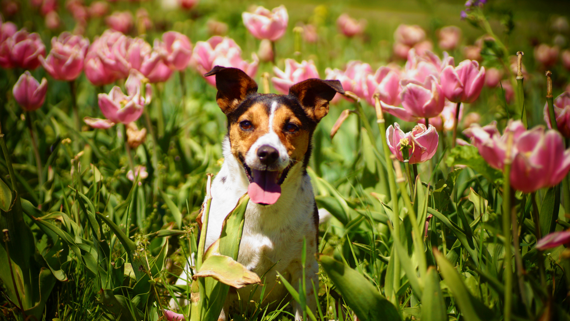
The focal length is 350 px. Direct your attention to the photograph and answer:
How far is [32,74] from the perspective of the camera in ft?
15.8

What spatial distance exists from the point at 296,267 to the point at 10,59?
300cm

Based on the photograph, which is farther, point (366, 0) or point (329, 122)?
point (366, 0)

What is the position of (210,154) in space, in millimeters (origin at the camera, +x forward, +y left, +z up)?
(3787, 805, 69)

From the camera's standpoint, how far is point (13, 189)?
70.9 inches

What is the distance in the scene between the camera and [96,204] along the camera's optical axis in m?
2.49

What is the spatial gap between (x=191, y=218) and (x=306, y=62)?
5.51 ft

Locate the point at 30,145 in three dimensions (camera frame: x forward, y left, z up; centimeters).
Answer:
(349, 253, 15)

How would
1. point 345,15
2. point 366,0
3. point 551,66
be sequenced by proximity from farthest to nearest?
point 366,0 → point 345,15 → point 551,66

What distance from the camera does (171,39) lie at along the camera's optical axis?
389cm

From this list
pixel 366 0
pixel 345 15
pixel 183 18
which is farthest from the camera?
pixel 366 0

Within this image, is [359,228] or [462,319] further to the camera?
[359,228]

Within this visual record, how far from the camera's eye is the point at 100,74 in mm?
3125

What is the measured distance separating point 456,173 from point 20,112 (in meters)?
4.21

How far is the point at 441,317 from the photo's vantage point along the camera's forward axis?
4.81 feet

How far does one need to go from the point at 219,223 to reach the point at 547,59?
18.6 feet

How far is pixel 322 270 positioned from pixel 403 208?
23.7 inches

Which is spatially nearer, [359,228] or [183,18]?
[359,228]

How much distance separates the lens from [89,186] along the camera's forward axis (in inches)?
113

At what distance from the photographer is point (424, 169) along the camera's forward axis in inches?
146

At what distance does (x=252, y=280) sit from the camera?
60.9 inches

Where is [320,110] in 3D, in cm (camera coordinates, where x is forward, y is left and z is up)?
(248, -25, 36)

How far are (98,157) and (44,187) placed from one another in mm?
524
